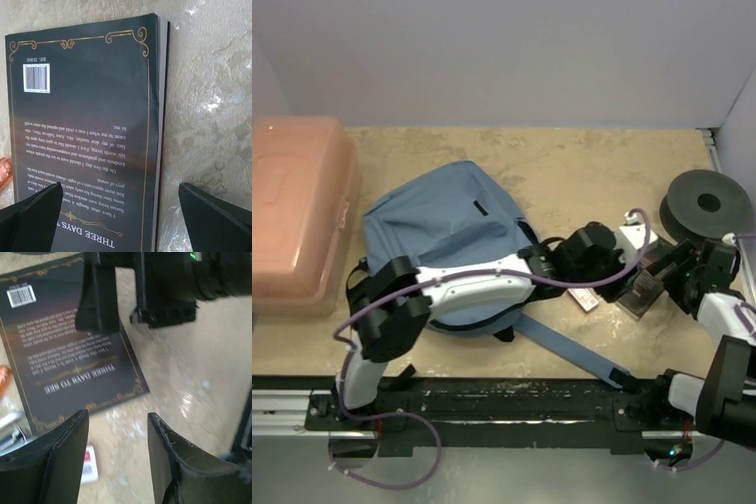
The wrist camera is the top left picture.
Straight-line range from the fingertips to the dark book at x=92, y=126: 2.0 inches.
